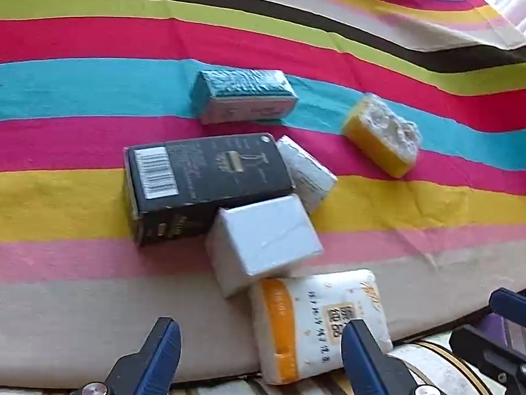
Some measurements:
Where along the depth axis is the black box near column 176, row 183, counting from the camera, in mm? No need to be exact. 154
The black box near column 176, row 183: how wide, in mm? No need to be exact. 42
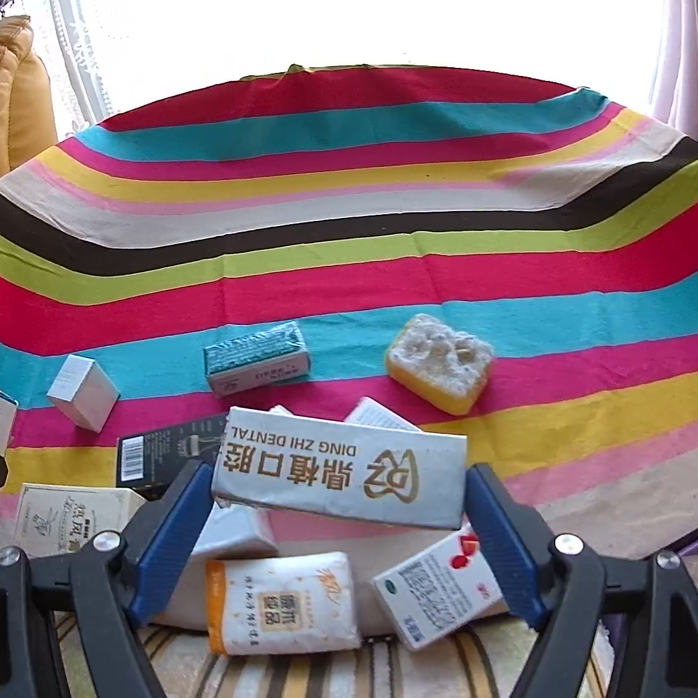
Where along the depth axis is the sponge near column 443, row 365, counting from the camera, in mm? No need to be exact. 231
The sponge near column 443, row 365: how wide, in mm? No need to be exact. 64
